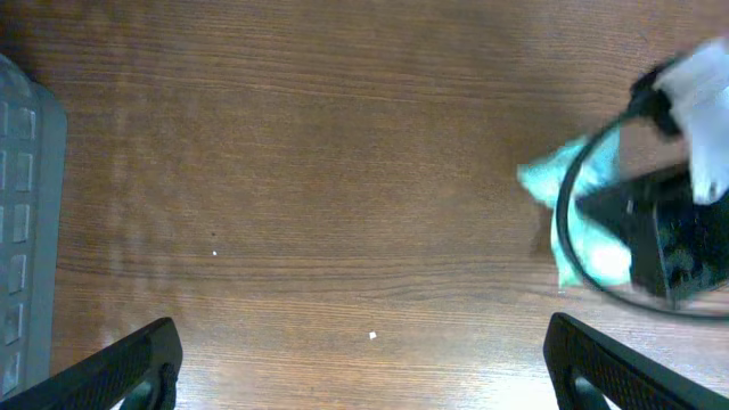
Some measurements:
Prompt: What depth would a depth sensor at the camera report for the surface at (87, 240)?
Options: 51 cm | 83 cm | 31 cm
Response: 31 cm

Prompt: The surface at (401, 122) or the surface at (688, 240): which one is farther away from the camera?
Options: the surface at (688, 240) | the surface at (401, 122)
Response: the surface at (401, 122)

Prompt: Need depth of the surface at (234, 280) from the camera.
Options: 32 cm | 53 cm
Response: 32 cm

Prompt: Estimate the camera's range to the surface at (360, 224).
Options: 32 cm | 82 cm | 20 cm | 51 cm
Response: 32 cm

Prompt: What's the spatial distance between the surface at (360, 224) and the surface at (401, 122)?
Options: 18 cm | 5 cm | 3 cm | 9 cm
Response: 9 cm

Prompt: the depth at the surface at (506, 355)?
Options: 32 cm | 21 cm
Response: 32 cm

